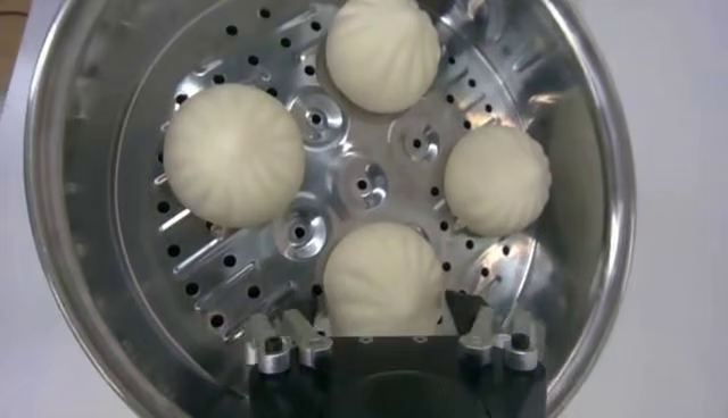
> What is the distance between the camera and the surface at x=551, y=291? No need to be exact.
0.25 m
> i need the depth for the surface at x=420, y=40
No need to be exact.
0.22 m
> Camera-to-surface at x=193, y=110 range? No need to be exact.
0.18 m
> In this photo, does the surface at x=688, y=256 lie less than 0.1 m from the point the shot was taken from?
no
